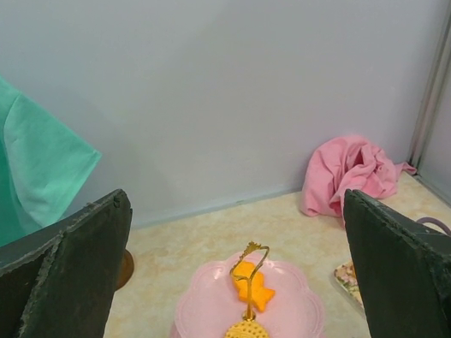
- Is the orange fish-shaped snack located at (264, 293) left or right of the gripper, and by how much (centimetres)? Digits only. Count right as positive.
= 3.0
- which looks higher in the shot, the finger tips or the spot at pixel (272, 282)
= the finger tips
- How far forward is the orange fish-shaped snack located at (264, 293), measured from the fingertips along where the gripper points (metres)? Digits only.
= 0.060
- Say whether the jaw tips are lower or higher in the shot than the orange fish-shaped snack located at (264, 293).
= higher
